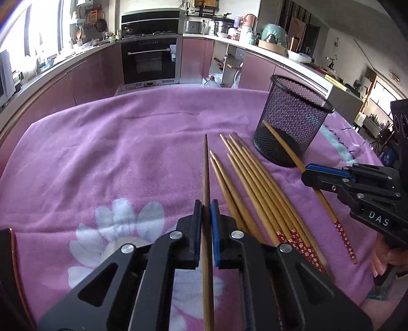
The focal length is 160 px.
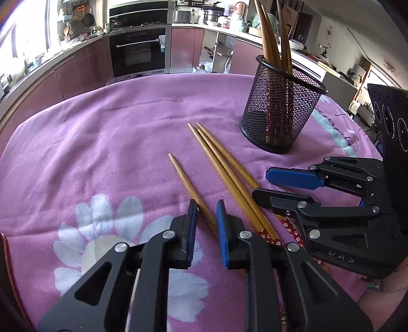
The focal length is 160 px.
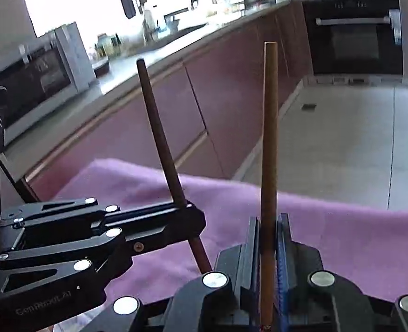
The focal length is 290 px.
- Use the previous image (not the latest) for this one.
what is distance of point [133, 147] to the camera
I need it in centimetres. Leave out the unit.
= 15.5
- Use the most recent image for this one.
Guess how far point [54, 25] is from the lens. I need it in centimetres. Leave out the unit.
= 120.3
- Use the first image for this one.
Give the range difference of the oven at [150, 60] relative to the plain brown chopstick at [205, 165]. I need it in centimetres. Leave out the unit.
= 152.3
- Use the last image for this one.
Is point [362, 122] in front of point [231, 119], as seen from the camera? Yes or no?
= No
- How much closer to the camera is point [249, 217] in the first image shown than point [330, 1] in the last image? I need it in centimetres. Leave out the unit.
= 154.8
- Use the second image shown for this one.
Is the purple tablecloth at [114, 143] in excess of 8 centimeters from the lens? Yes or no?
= Yes
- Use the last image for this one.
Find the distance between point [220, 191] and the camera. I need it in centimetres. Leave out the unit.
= 37.4
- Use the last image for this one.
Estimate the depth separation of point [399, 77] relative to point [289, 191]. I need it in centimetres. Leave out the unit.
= 36.5
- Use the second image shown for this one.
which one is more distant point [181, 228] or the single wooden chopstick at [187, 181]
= single wooden chopstick at [187, 181]
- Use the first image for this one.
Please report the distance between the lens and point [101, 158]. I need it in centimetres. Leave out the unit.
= 16.0
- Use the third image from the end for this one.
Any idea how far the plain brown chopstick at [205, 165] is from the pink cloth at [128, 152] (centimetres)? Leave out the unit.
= 9.5
